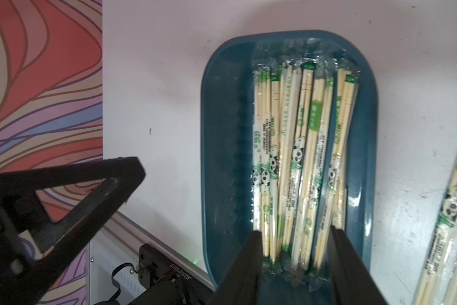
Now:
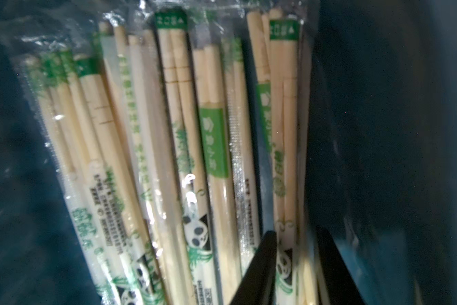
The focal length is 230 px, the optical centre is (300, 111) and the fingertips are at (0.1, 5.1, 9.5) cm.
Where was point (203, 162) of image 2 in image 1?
[308, 123]
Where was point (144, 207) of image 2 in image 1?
[281, 137]
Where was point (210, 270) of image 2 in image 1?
[298, 174]
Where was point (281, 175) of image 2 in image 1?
[338, 135]
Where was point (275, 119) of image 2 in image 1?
[341, 112]
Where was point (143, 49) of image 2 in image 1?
[297, 75]
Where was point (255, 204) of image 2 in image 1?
[325, 147]
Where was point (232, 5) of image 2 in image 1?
[333, 65]
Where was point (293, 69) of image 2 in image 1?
[351, 94]
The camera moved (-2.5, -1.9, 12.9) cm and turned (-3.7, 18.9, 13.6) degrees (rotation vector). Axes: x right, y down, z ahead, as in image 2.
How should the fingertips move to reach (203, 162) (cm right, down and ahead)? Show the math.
Match in image 1: (308, 123)
Lens distortion: small
Without the rotation = (308, 123) rotated by (3.7, -18.9, -13.6) degrees = (232, 115)
Shift in y = 115 - 162 = -47 px
Pixels from centre = 115 - 111 = 4 px
Depth = (focal length * move down - pixels from centre * move ahead) / shift = (230 * (-1.9) - 4 * 12.9) / (-47) = (-437 - 51.6) / (-47) = -488.6 / (-47) = 10.4 cm
Right of the camera = (x - centre x) * depth / focal length = (203 - 300) * 10.4 / 230 = -4.4 cm
Down from the camera = (y - centre y) * depth / focal length = (162 - 111) * 10.4 / 230 = 2.3 cm
From the fingertips = (right, down, depth) - fingertips = (-4.4, 2.3, 10.4) - (0.1, 5.1, 9.5) = (-4.5, -2.8, 0.9) cm
Between the fingers? no
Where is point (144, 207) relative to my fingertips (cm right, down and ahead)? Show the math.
Match in image 1: (281, 137)
Lens distortion: small
Without the rotation = (281, 137) rotated by (3.7, -18.9, -13.6) degrees = (206, 137)
Shift in y = 137 - 207 = -70 px
Pixels from centre = 137 - 111 = 26 px
Depth = (focal length * move down - pixels from centre * move ahead) / shift = (230 * (-1.9) - 26 * 12.9) / (-70) = (-437 - 335.4) / (-70) = -772.4 / (-70) = 11.0 cm
Right of the camera ≈ -7.5 cm
Down from the camera ≈ 4.3 cm
From the fingertips = (right, down, depth) - fingertips = (-7.5, 4.3, 11.0) - (0.1, 5.1, 9.5) = (-7.6, -0.8, 1.5) cm
Between the fingers? no
